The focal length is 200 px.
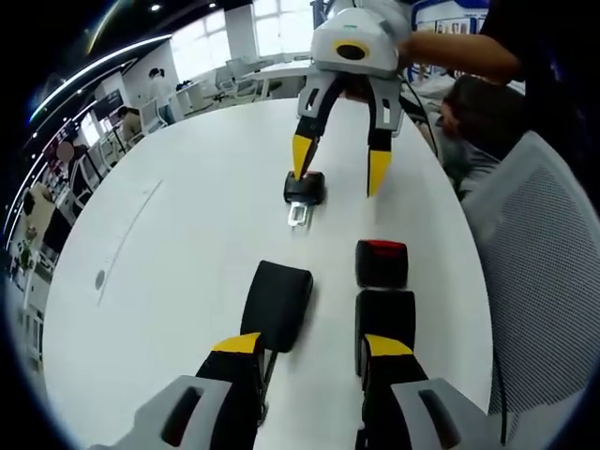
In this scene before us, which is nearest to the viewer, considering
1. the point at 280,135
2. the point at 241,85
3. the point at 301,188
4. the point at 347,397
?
the point at 347,397

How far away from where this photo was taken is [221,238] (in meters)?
0.24

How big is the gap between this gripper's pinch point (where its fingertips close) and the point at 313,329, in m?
0.06

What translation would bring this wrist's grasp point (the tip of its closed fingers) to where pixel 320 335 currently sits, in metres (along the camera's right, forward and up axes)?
(0.006, 0.055, -0.032)

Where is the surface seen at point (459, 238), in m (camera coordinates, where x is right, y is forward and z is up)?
(0.206, 0.215, 0.000)

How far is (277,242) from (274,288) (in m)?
0.07

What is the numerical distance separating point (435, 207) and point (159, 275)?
399 mm

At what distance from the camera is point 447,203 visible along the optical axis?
25.0cm

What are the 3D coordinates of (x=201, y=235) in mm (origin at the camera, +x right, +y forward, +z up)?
(-147, 241, 4)

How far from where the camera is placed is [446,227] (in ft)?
0.74

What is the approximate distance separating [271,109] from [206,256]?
493 millimetres

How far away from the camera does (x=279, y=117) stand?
17.44 inches

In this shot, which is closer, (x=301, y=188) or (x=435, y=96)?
(x=301, y=188)

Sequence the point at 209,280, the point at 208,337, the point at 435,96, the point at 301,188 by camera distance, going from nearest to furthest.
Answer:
1. the point at 208,337
2. the point at 209,280
3. the point at 301,188
4. the point at 435,96

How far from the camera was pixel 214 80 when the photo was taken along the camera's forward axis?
97.83 inches

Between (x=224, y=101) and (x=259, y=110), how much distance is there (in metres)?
3.16

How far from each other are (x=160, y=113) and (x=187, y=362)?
3.55 metres

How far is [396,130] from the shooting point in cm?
16.0

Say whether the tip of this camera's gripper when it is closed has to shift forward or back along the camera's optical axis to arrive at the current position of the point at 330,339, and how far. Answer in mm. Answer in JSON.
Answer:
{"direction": "forward", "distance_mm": 52}

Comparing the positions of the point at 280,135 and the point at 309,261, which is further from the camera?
the point at 280,135

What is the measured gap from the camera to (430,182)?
277 mm

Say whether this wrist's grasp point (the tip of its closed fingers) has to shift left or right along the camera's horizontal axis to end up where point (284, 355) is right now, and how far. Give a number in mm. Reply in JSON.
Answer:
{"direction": "left", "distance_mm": 27}

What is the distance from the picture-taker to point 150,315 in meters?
0.18

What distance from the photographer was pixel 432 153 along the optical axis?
327 mm

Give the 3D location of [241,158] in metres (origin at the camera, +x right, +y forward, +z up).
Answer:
(-0.127, 0.335, 0.149)

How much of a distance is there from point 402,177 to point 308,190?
15.9cm
